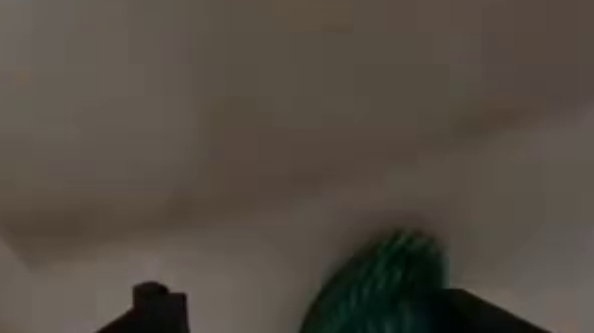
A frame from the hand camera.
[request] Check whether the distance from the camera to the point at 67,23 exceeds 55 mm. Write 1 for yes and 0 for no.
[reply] 1
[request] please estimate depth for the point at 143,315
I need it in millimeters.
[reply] Around 88 mm.
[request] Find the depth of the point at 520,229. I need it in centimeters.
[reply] Around 12.5 cm.
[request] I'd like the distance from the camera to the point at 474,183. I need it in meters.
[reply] Around 0.118 m.
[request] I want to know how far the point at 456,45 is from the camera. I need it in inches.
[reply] Around 4.0 in.
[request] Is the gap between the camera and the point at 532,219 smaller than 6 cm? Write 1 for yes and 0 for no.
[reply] 0
